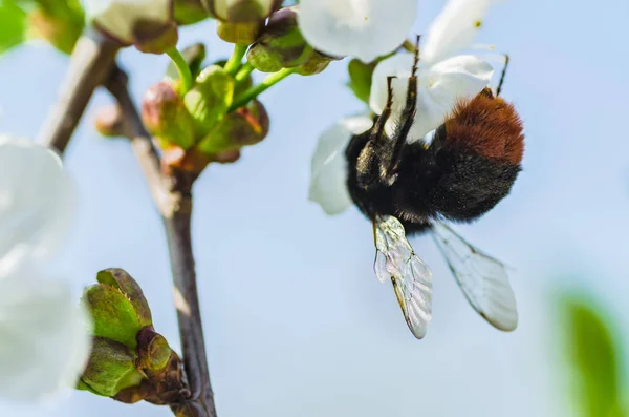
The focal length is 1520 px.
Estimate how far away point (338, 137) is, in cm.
19.0
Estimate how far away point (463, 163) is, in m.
0.176
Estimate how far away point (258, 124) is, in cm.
17.8
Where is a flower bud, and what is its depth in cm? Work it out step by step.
Position in the image: (128, 346)
Opposite edges: (101, 271), (150, 401)
Apparent span = sqrt((150 - 101)^2 + (401 - 271)^2) = 139 px
Real span ≈ 1.5 cm
Distance = focal length * real span / apparent span = 1520 * 1.5 / 139 = 16.4 cm
